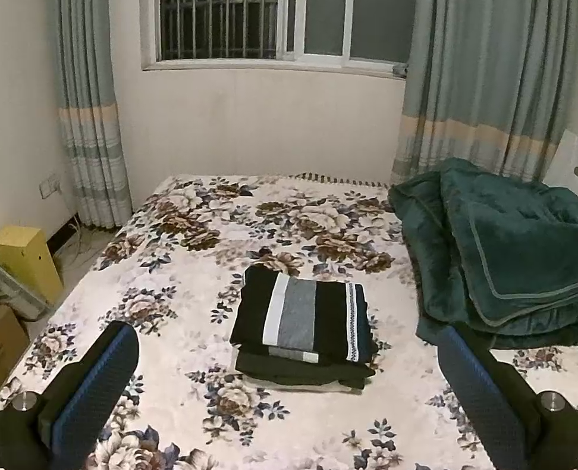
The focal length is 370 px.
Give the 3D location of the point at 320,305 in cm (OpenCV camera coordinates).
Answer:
(7.4, 16.4, 82.3)

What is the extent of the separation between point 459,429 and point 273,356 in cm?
46.6

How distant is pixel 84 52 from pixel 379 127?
68.18 inches

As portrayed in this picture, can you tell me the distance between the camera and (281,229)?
1319 millimetres

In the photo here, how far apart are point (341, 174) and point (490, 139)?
0.86 m

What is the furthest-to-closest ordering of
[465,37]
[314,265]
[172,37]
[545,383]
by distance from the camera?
1. [172,37]
2. [465,37]
3. [314,265]
4. [545,383]

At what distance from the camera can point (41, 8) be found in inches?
54.98

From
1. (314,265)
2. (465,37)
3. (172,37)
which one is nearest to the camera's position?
(314,265)

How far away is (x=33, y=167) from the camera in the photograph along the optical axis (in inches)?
66.18

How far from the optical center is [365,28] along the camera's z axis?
5.689ft

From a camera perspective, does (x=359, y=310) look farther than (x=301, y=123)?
No

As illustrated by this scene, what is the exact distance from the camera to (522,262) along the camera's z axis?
0.81 metres

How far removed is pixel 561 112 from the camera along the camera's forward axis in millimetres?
1599

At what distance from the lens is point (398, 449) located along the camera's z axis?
635 millimetres

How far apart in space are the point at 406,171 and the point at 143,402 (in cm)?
160.8

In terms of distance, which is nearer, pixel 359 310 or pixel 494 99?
pixel 359 310

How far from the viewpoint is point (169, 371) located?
2.537 ft

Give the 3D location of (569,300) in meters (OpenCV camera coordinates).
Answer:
(0.763, 0.192, 0.747)

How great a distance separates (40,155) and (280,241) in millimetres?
1597

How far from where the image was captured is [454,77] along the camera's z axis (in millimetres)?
1578

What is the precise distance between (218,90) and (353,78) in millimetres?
741

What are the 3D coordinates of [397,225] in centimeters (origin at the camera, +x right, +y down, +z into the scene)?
(42.9, -3.6, 137.4)

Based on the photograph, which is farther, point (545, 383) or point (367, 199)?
point (367, 199)
